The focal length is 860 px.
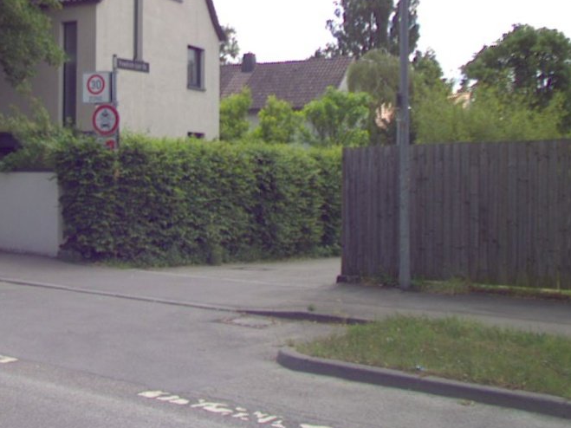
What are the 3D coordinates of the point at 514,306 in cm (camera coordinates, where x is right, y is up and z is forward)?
(259, -102, 1074)

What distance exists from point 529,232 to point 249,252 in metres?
9.99

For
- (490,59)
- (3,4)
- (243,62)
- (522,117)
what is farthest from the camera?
(490,59)

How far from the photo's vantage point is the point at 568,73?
76397mm

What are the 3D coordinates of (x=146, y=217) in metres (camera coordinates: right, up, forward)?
(-2.67, -0.07, 16.46)

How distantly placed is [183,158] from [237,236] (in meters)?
2.89

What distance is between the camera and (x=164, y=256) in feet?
55.7

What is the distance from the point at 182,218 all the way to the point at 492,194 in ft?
25.0

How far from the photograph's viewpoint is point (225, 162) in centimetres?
1935

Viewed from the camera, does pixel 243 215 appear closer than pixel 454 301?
No

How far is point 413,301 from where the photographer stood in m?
11.2

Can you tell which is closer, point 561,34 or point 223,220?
point 223,220

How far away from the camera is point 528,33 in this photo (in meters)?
78.6

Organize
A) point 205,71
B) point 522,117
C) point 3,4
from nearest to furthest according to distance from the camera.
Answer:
1. point 522,117
2. point 3,4
3. point 205,71

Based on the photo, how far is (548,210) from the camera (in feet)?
37.0

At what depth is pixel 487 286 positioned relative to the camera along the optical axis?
11.7 m

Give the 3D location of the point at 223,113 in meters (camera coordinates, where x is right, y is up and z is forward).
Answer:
(-2.28, 3.56, 31.76)

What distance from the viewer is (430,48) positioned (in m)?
59.3

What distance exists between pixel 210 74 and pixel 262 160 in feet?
30.8

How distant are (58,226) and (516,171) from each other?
8.23 meters

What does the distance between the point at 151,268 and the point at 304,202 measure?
24.6 feet

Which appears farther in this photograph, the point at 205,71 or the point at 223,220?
the point at 205,71

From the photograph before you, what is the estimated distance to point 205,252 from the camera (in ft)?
60.4
